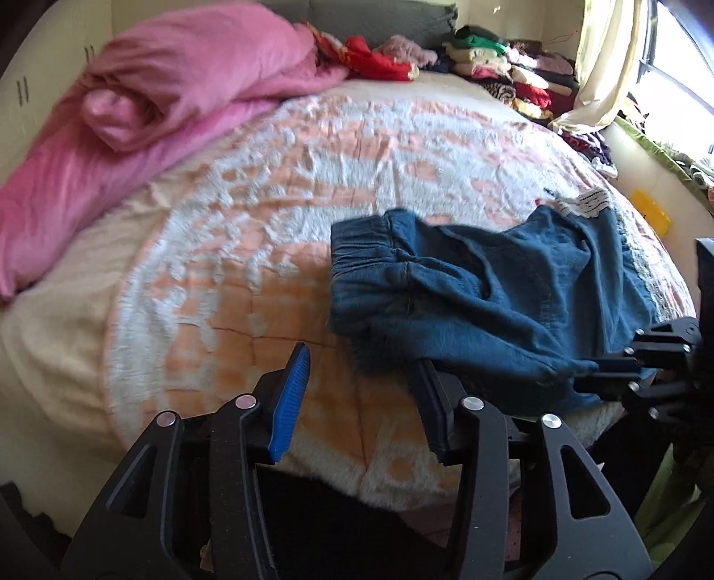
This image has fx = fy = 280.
**Where along the depth axis is the spot at pixel [537, 180], counting from the camera?**
15.0 in

**I want the depth gap: how far behind the spot at pixel [305, 511] is the spot at pixel [192, 352]?**
1.8 in

**distance from the spot at pixel [438, 73] to the spot at pixel [442, 428]?**
72.6 in

